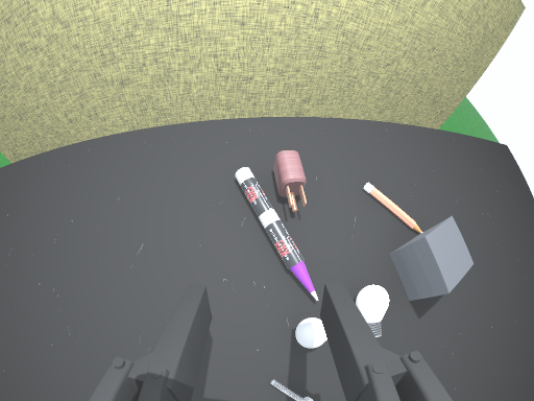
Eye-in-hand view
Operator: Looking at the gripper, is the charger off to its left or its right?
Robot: Going by the photo, right.
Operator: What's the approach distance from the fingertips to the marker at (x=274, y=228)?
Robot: That'd be 8 cm.
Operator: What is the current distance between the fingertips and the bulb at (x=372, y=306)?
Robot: About 10 cm straight-line.
